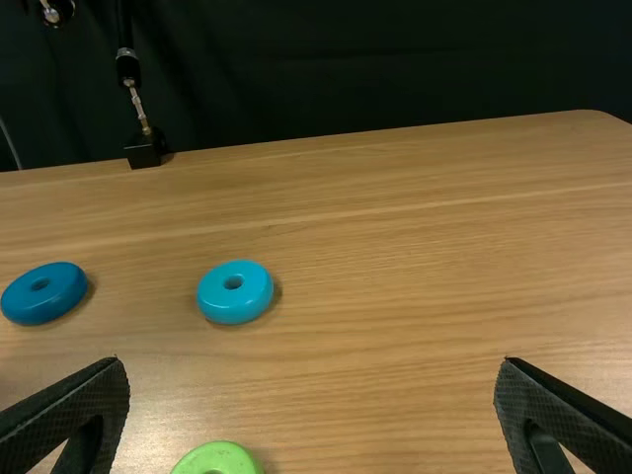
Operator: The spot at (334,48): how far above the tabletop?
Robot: 10.7 cm.
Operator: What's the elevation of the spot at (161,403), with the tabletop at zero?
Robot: 0.0 cm.
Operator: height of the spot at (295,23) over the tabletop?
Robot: 14.9 cm.
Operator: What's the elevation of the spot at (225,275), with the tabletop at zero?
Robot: 2.0 cm.
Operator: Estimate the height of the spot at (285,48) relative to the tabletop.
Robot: 11.5 cm.
